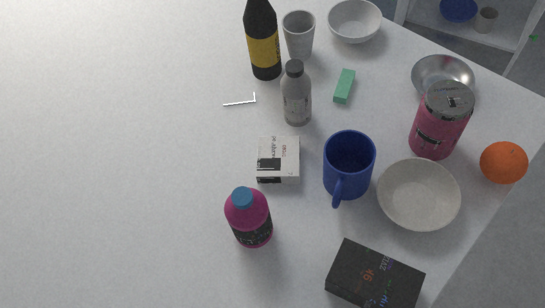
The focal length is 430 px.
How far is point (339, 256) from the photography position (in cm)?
61.7

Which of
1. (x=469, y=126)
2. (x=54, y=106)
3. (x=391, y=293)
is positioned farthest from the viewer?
(x=54, y=106)

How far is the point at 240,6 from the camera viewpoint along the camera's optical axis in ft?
3.23

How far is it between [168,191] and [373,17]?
0.54 metres

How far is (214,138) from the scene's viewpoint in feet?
2.66

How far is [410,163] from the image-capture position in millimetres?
719

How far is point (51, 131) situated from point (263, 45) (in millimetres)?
451

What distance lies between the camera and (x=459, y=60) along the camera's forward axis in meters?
0.82

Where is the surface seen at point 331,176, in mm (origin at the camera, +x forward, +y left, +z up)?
(677, -92, -36)

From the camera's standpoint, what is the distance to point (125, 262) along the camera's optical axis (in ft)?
2.31

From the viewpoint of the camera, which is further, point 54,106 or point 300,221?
point 54,106

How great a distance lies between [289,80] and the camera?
2.334ft

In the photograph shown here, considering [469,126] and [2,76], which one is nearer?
[469,126]

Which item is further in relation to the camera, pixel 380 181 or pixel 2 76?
pixel 2 76

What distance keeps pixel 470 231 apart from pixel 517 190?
115.6cm

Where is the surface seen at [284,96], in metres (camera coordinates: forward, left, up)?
(0.741, -0.020, 0.098)

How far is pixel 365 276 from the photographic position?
0.60 m

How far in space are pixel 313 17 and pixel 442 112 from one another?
0.32 m

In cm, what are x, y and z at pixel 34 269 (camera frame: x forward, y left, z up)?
(71.3, 39.1, -19.0)

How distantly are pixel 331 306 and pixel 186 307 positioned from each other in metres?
0.22

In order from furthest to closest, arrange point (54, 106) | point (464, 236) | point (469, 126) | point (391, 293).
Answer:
point (54, 106), point (469, 126), point (464, 236), point (391, 293)

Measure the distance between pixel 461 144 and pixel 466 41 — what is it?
1.50m

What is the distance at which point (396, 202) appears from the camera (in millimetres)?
712
